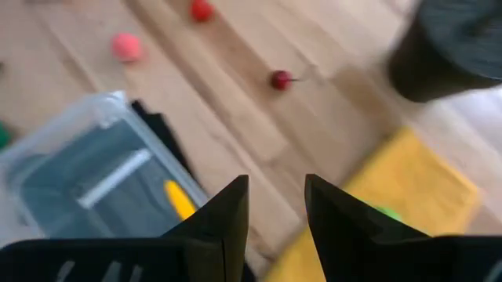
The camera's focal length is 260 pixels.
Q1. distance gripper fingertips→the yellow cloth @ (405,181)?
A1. roughly 8.7 in

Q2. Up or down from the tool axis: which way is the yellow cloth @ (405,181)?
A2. down

